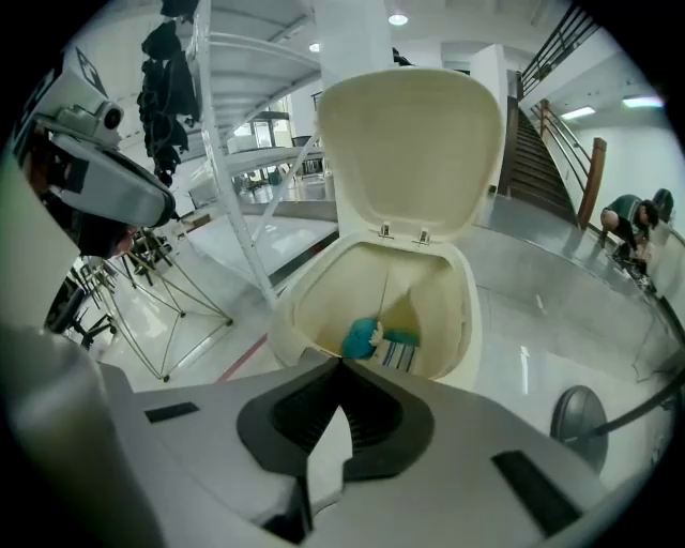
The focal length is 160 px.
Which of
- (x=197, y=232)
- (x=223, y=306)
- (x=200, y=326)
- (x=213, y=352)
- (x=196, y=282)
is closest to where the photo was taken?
(x=213, y=352)

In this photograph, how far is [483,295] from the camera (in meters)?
0.64

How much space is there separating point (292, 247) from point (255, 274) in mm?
276

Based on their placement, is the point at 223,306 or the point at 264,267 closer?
the point at 264,267

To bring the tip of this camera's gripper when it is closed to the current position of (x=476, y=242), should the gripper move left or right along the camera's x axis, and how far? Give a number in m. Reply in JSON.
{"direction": "right", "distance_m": 0.609}

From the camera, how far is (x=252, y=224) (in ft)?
4.20

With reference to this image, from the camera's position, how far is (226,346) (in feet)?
1.88

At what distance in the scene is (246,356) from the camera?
540 millimetres

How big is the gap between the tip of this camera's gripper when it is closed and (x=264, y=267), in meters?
0.66

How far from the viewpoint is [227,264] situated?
30.59 inches

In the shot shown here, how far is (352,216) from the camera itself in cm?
70.9

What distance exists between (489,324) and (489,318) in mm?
39

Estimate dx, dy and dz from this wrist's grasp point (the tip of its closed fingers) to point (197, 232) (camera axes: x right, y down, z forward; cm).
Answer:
(-171.4, -54.2, 135.8)

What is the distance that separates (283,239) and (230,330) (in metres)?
0.56

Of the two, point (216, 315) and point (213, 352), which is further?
point (216, 315)

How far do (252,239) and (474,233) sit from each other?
0.90 metres

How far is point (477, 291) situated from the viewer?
0.67 meters

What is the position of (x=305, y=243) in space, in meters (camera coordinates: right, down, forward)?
(-0.196, -0.158, 0.801)

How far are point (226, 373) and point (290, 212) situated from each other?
1113mm

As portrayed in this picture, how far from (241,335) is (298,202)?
0.93m

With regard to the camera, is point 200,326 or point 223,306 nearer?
point 200,326

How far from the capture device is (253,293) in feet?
2.77

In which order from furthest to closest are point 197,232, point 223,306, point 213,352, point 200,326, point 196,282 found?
point 197,232 > point 196,282 > point 223,306 > point 200,326 > point 213,352

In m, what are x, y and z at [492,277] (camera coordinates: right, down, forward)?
(0.731, 0.017, 0.616)

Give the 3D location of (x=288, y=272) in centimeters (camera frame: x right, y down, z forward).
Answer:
(-26.6, -0.9, 74.7)

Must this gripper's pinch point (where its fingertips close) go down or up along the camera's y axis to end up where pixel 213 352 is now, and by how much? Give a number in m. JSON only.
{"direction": "down", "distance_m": 0.290}

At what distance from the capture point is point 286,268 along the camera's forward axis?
77.2 cm
